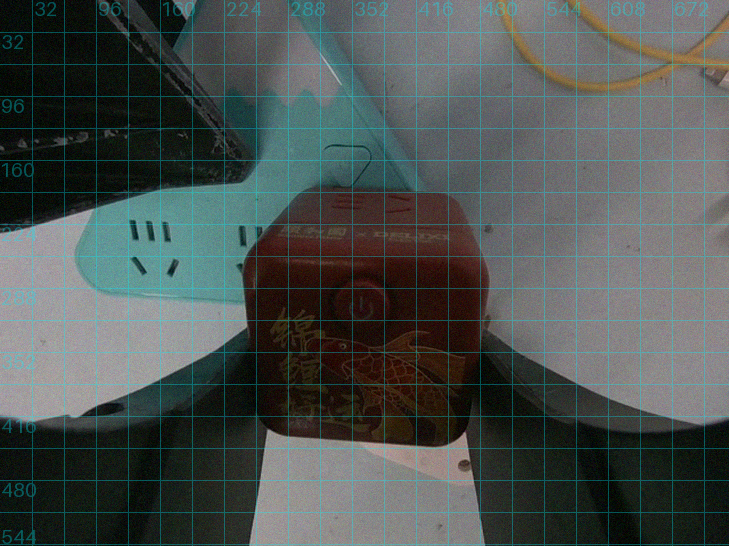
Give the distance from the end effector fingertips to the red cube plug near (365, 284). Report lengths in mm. The fingertips are 53 millimetres from the red cube plug near (365, 284).
